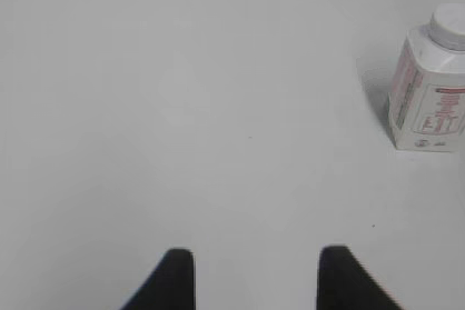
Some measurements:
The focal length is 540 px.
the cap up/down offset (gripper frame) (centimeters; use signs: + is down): -1.1
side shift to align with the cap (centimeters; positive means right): 13.4
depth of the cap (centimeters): 36.0
